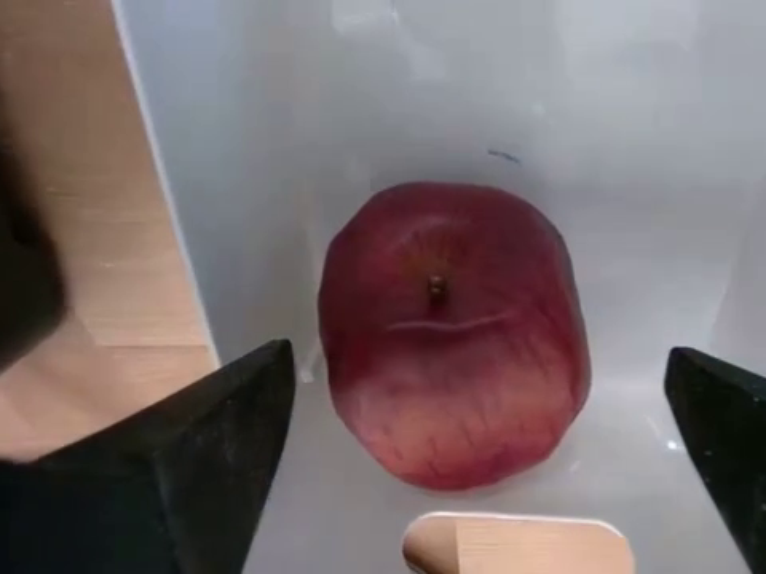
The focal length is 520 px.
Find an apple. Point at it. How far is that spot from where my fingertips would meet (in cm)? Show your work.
Where the fingertips would meet: at (495, 375), depth ≈ 10.9 cm
Apple: at (454, 354), depth ≈ 10.1 cm
Ahead = object depth - fingertip depth = 10.1 - 10.9 = -0.8 cm
Right of the fingertips ≈ -0.9 cm
Down from the fingertips ≈ -0.5 cm
Distance = √(ahead² + right² + down²) = √((-0.8)² + (-0.9)² + (-0.5)²) = 1.3 cm
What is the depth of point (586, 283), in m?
0.156
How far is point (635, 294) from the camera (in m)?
0.156
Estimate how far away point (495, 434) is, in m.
0.104
